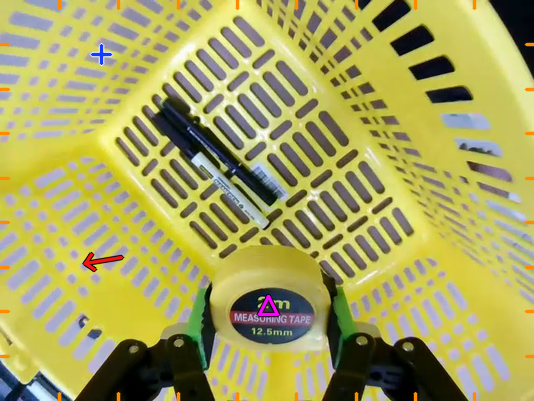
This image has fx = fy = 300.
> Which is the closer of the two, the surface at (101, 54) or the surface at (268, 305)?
surface at (268, 305)
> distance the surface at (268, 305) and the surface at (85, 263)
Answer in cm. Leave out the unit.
14.2
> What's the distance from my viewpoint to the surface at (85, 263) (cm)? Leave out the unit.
18.3
